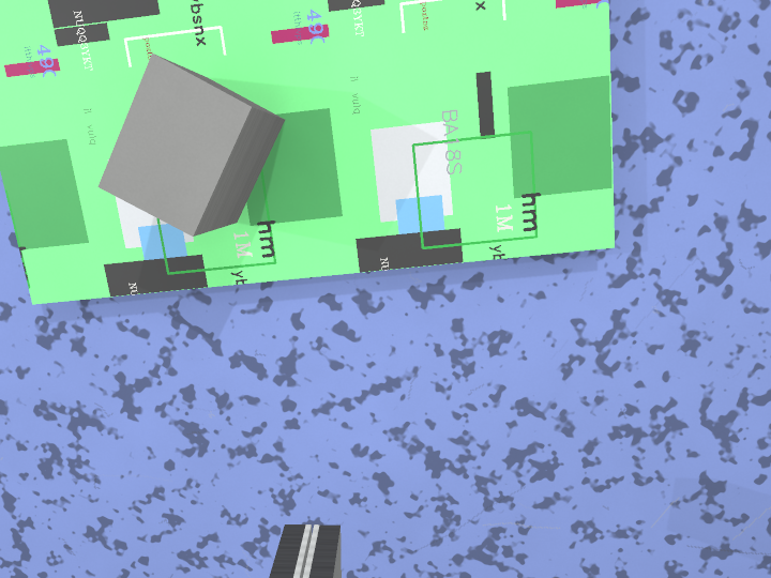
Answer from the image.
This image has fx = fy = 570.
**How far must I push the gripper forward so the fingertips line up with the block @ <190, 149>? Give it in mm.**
46 mm

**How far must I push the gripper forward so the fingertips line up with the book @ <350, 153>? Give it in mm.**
88 mm

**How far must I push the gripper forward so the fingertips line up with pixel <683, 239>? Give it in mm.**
96 mm

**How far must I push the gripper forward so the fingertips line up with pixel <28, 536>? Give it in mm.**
100 mm

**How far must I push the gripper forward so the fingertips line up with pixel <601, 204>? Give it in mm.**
85 mm

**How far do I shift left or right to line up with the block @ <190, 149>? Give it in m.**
left by 0.039 m

